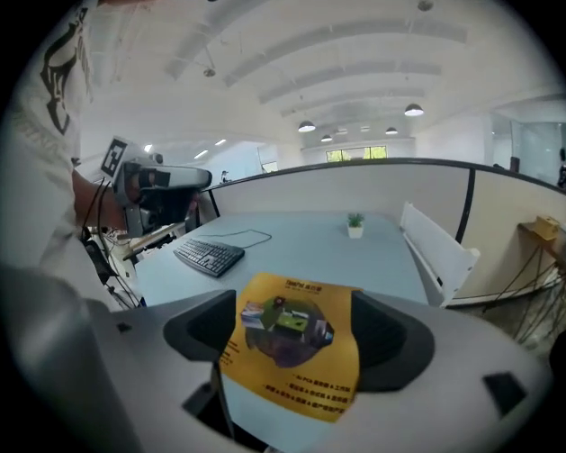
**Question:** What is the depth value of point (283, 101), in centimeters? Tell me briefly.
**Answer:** From where the picture was taken, point (283, 101) is about 368.6 centimeters away.

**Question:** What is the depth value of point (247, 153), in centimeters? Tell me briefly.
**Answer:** From where the picture was taken, point (247, 153) is about 552.4 centimeters away.

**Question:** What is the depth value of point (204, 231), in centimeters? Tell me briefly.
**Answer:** From where the picture was taken, point (204, 231) is about 82.7 centimeters away.

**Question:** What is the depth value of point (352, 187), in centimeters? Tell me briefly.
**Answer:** From where the picture was taken, point (352, 187) is about 63.4 centimeters away.

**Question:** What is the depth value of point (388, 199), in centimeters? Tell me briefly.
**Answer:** From where the picture was taken, point (388, 199) is about 56.6 centimeters away.

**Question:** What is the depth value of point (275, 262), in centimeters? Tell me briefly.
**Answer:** From where the picture was taken, point (275, 262) is about 42.2 centimeters away.

